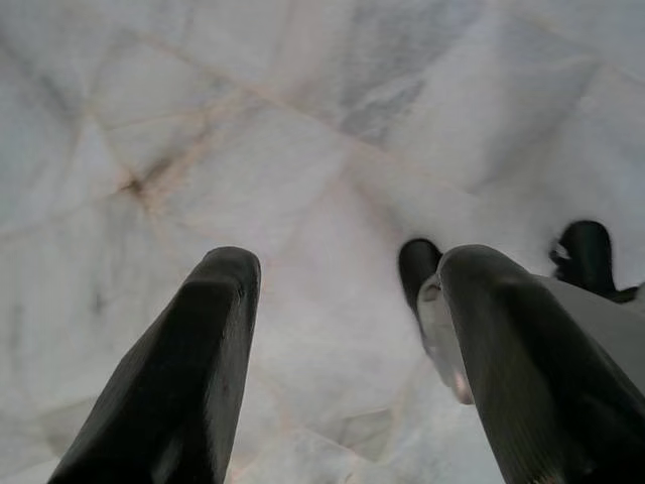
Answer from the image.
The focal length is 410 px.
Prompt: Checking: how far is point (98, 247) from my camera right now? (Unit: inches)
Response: Around 27.3 in.

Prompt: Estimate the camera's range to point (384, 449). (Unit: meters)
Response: That's 0.684 m.

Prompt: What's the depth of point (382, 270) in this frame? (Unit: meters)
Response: Depth: 0.643 m.

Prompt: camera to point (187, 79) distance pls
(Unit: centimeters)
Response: The depth is 63.2 cm.

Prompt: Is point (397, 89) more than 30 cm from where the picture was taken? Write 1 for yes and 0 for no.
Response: 1

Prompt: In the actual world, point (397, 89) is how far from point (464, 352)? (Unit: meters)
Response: Best guess: 0.572 m.

